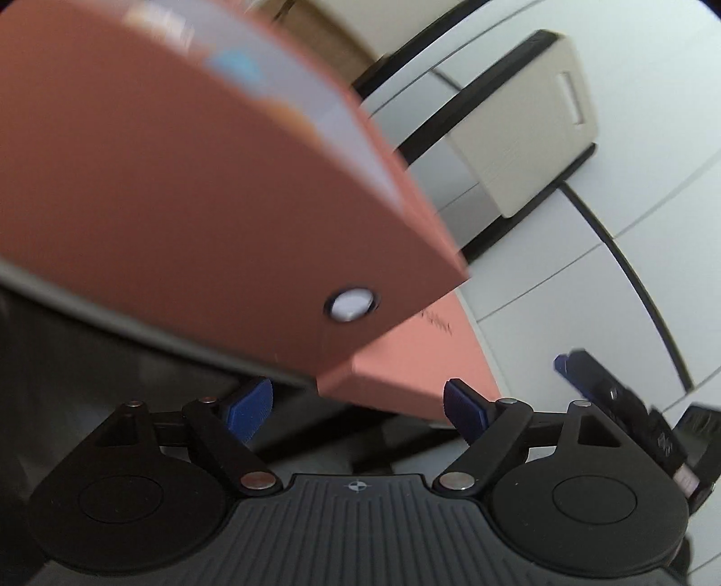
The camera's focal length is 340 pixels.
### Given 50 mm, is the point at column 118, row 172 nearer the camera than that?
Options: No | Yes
No

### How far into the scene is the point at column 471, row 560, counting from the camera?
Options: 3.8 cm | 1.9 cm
3.8 cm

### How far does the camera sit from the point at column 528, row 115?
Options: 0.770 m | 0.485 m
0.485 m

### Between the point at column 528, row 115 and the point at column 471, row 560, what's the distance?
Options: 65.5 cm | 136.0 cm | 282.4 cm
65.5 cm

